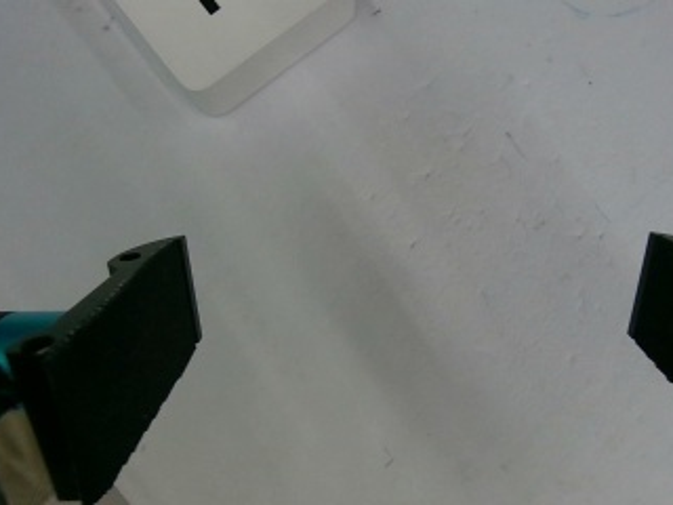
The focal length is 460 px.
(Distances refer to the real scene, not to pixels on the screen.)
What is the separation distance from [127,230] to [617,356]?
23.3cm

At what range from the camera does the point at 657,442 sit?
0.668 feet

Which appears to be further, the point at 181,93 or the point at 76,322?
the point at 181,93

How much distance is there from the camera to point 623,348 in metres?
0.206

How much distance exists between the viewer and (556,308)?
20.7 cm

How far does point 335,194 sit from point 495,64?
0.323ft

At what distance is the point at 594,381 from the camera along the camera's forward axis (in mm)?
205

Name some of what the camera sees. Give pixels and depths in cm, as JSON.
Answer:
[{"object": "strip", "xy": [240, 47], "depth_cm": 18.4}]

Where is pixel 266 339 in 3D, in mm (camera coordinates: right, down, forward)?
(-31, 39, 208)

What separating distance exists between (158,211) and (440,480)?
17.6cm

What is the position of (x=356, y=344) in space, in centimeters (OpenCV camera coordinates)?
(0.9, 4.1, 20.7)

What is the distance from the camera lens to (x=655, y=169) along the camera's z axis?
8.22 inches

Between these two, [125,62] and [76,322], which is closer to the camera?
[76,322]

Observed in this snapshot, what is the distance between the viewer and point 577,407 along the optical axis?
20.5 centimetres

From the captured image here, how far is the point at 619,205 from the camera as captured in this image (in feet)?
0.684

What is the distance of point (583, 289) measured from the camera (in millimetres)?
207

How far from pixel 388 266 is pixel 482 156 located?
2.68 inches
